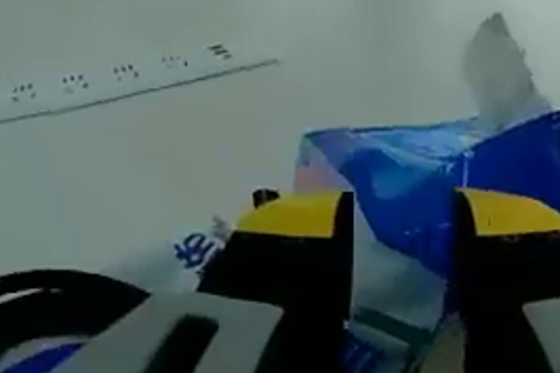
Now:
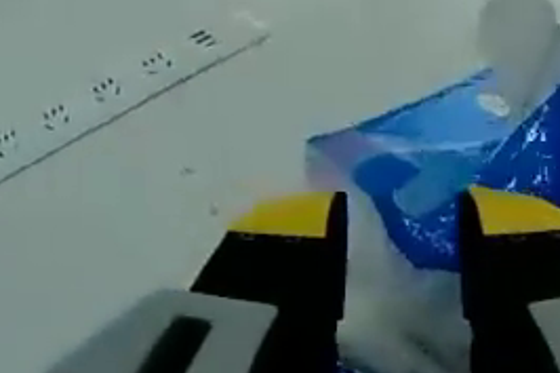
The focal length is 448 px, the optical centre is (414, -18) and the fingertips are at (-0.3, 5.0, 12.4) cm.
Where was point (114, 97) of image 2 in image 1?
[132, 80]
